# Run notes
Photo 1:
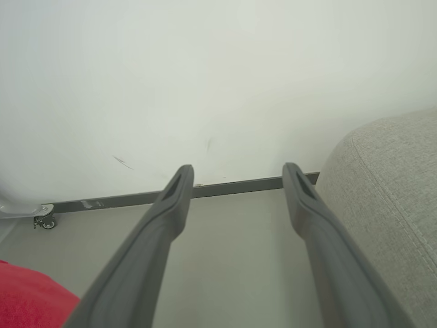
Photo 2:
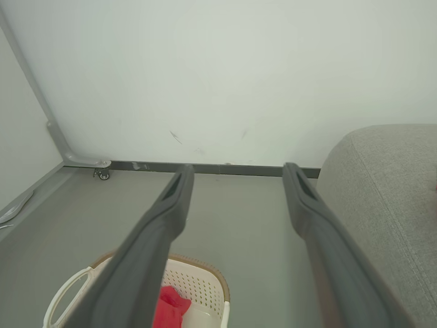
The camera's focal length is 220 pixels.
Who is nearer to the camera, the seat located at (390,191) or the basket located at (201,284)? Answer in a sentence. Pretty sure it's the seat.
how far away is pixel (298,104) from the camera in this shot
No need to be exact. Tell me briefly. 67 centimeters.
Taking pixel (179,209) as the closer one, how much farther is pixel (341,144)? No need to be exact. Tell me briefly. 36 centimeters.
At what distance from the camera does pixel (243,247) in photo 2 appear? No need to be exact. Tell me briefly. Roughly 63 centimeters.
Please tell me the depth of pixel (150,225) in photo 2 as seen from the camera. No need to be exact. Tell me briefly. Close to 8 centimeters.
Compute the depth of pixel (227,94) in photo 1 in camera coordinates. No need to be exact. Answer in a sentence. It's roughly 51 centimeters from the lens.
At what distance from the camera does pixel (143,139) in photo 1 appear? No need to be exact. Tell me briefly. Roughly 60 centimeters from the viewpoint.
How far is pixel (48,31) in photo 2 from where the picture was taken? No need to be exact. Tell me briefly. 69 centimeters, roughly.
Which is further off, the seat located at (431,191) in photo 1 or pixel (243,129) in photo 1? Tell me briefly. pixel (243,129) in photo 1
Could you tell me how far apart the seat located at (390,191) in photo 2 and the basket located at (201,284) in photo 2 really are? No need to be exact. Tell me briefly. Best guess: 38 centimeters.
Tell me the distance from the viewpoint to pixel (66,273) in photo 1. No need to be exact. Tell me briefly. Around 60 centimeters.
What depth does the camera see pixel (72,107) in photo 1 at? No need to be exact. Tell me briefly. About 55 centimeters from the camera.
